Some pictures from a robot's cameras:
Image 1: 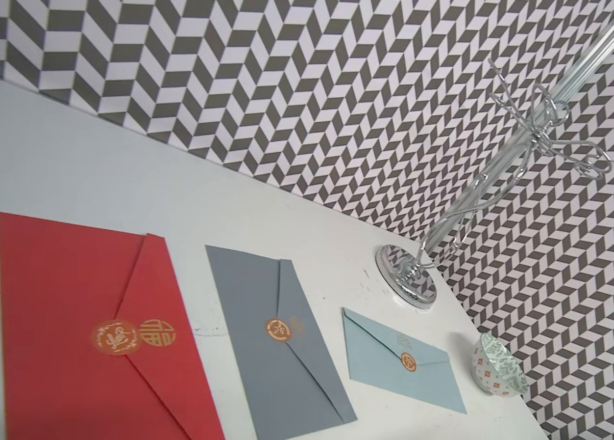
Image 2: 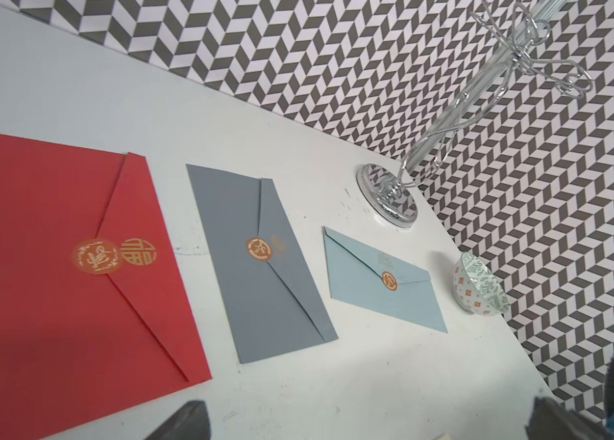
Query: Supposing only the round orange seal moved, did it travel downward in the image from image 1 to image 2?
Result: no
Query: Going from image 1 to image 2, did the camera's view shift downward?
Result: yes
